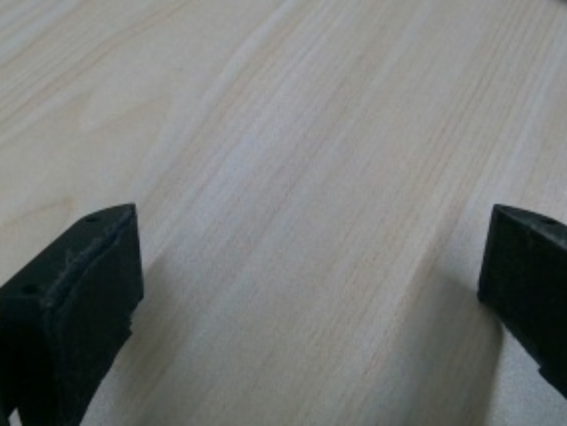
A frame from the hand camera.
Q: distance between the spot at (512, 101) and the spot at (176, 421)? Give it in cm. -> approx. 12.7 cm
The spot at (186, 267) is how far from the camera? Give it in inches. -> approx. 4.2 in
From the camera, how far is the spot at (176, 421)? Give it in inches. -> approx. 3.6 in
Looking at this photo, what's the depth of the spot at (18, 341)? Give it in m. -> approx. 0.060 m
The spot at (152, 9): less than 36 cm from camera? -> yes
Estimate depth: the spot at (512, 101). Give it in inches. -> approx. 5.2 in
